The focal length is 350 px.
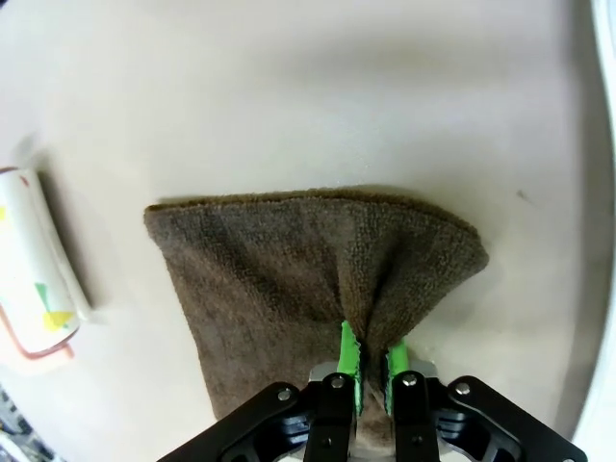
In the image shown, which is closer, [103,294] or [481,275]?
[481,275]

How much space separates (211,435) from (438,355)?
11.1 centimetres

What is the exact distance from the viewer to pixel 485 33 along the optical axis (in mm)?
98

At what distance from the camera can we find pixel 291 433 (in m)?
0.093

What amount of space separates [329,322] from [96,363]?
8.07 inches

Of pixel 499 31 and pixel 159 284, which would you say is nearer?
pixel 499 31

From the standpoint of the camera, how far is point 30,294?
0.159 metres

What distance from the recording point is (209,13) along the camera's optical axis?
0.395 ft

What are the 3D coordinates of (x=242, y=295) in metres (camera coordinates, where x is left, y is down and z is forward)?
(0.028, 0.025, 0.159)

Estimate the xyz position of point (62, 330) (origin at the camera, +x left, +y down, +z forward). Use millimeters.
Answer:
(140, 52, 166)

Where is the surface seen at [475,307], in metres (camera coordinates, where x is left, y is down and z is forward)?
(-0.074, 0.028, 0.136)

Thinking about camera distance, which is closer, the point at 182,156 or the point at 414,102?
the point at 414,102

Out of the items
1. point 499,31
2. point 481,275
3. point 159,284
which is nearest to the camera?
point 499,31

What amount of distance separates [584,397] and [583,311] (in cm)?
6.3

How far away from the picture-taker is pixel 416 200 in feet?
0.416

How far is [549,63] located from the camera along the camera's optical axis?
0.308ft

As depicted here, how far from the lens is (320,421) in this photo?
0.283 ft

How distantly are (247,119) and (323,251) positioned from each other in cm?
6.1

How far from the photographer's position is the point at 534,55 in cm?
9.5

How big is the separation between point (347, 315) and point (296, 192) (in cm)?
5.4

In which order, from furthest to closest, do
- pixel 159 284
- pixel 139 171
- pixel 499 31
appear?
pixel 159 284, pixel 139 171, pixel 499 31

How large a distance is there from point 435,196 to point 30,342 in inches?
8.97

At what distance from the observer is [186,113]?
5.49 inches
